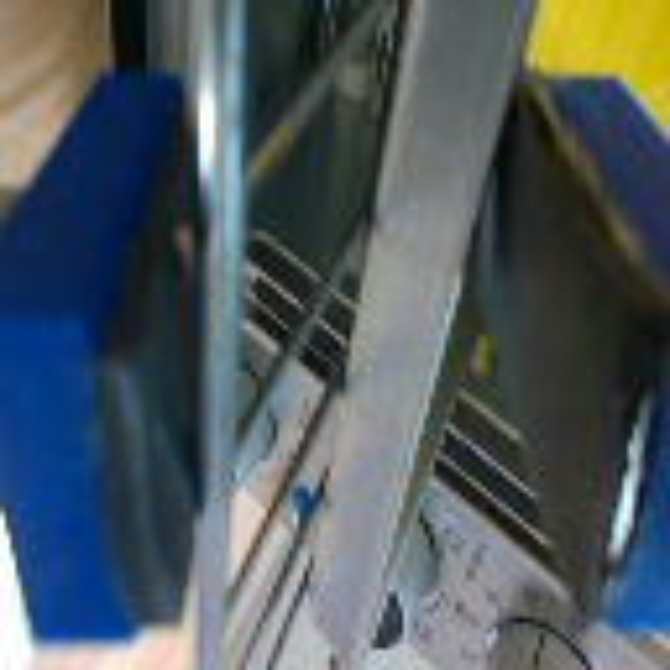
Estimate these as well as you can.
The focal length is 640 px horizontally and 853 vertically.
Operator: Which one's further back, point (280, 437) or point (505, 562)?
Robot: Point (280, 437) is the more distant one.
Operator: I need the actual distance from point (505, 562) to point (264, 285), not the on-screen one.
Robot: That's roughly 4.4 inches.
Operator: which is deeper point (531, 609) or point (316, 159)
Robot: point (316, 159)
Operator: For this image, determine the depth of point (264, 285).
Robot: I'd estimate 9.6 inches.
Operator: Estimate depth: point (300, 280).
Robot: It's roughly 9.4 inches from the lens.
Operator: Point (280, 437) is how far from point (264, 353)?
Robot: About 1.1 inches.
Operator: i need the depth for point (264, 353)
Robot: The camera is 9.7 inches from point (264, 353).
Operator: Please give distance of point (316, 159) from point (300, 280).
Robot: Around 1.7 inches.
